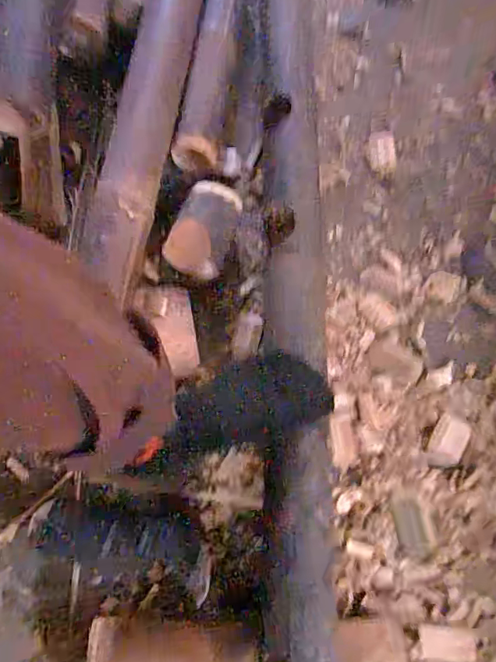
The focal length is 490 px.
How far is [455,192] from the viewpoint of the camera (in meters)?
0.654

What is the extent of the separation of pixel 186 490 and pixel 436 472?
286mm

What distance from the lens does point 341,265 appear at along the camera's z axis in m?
0.622

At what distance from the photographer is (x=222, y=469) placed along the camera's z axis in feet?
1.816

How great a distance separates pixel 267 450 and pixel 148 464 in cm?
13.4

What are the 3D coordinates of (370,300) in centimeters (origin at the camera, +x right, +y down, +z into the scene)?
(15.2, -3.8, 61.5)

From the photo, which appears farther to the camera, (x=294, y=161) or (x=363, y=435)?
(x=294, y=161)

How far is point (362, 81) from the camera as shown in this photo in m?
0.698

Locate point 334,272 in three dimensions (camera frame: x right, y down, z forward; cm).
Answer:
(10.9, -7.4, 61.8)

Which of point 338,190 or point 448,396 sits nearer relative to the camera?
point 448,396

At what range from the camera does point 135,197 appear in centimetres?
54.0

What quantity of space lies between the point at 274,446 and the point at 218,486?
0.076 m

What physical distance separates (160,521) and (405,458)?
287mm

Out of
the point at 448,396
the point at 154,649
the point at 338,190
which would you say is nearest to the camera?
the point at 154,649

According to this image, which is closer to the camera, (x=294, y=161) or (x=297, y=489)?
(x=297, y=489)

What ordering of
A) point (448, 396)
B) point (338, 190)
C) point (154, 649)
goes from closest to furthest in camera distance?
point (154, 649), point (448, 396), point (338, 190)

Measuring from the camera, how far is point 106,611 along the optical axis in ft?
1.688

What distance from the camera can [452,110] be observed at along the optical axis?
2.249 ft

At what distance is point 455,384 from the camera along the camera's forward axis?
590 mm

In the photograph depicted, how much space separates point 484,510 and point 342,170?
0.449 meters

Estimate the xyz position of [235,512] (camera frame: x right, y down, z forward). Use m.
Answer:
(-0.013, 0.200, 0.545)

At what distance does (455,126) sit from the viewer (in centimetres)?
68.0

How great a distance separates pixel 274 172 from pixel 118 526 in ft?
1.534
